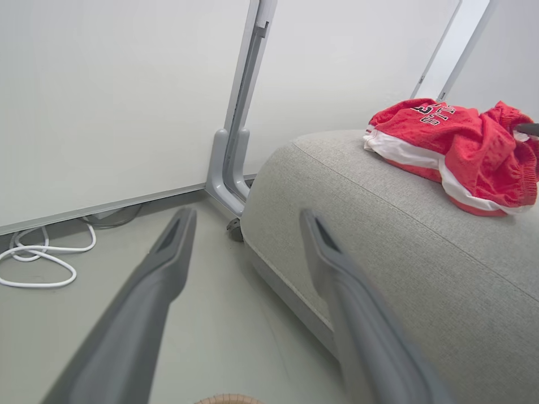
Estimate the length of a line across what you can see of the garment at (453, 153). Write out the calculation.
Real span ≈ 13.2 cm
Edges: (452, 201), (455, 106)
Span in pixels = √((455 - 452)² + (201 - 106)²) = 95 px
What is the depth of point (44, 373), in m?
0.390
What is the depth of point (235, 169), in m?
0.817
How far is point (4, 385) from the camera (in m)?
0.363
